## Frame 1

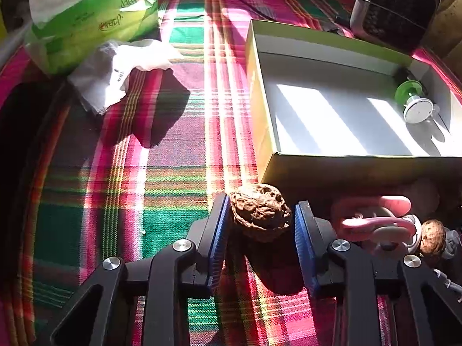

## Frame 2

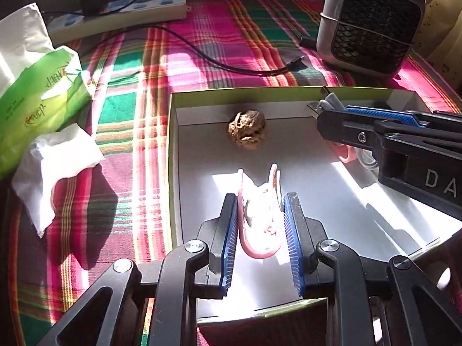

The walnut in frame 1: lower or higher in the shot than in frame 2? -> Lower.
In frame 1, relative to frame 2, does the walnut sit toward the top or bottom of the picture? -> Bottom.
